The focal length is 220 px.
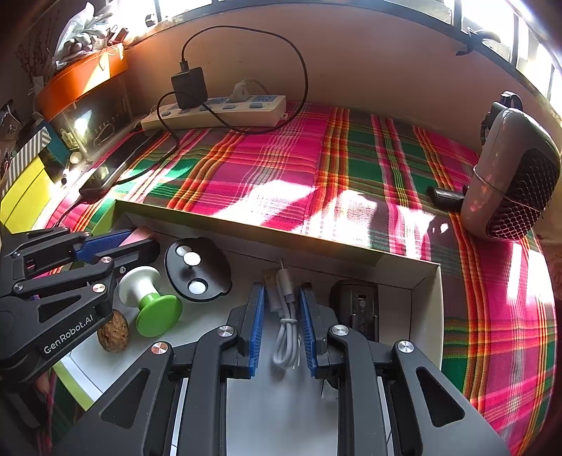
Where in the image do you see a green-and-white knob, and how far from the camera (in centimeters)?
[150, 301], 10.3 centimeters

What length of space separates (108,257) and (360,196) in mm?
196

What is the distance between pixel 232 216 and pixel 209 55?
0.35 m

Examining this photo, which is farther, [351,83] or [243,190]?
[351,83]

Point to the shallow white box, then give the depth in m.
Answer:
[426, 281], 0.106 m

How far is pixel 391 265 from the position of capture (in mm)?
109

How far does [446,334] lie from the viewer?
10.4cm

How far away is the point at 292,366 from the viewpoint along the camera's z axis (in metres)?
0.10

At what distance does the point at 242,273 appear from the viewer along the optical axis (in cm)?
13.8

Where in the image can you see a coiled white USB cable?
(286, 326)

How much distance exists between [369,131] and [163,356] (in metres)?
0.33

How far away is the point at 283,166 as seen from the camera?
212mm

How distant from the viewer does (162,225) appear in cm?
14.8

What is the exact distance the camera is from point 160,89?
1.142ft

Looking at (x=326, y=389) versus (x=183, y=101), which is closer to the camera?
(x=326, y=389)

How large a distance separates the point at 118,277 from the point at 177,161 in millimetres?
175

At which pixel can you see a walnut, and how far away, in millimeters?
(113, 331), 93 millimeters

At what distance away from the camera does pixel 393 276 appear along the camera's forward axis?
11.6 centimetres

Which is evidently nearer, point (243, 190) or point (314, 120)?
point (243, 190)

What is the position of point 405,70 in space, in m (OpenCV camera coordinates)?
(0.202, -0.265, 0.225)

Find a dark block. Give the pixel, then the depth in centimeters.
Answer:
(356,306), 10.2 centimeters

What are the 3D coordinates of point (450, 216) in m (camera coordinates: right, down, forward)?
(0.171, -0.019, 0.167)
